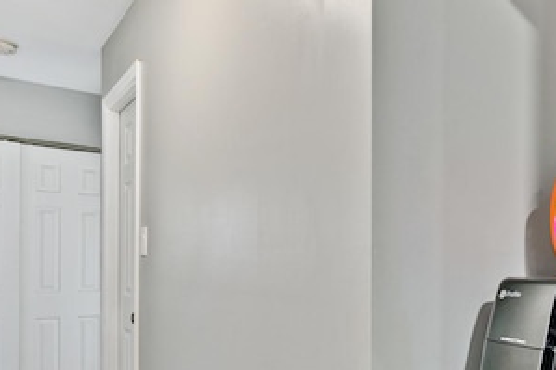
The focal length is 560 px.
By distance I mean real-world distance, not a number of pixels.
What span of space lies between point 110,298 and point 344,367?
7.89 ft

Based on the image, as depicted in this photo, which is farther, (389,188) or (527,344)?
(389,188)

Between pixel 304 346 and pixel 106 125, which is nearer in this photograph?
pixel 304 346

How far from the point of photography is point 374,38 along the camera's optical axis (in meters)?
1.14

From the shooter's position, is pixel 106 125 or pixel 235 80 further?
pixel 106 125

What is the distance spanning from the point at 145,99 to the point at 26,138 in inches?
82.2

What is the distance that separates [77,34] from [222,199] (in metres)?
2.12

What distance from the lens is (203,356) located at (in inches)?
77.6

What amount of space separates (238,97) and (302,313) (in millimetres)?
735

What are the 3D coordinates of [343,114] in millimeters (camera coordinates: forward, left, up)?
(1235, -145, 148)

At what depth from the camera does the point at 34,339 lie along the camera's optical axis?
14.3ft

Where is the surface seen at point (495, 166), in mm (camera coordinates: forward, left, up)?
(1226, -491, 45)

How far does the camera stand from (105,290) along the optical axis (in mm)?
3332

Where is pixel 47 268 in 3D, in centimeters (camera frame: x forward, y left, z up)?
(447, 163, -64)

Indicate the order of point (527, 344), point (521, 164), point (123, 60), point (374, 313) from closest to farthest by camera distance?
point (527, 344), point (374, 313), point (521, 164), point (123, 60)

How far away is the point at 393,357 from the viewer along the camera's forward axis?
3.52 feet

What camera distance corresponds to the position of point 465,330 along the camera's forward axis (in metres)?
1.14

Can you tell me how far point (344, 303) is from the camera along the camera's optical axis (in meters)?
1.18

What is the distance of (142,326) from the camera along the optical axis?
2.71 meters

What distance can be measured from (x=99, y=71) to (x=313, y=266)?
3282 millimetres

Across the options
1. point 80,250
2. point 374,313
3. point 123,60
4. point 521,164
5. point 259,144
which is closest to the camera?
point 374,313

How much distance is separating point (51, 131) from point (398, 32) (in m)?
3.91

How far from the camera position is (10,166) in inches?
175
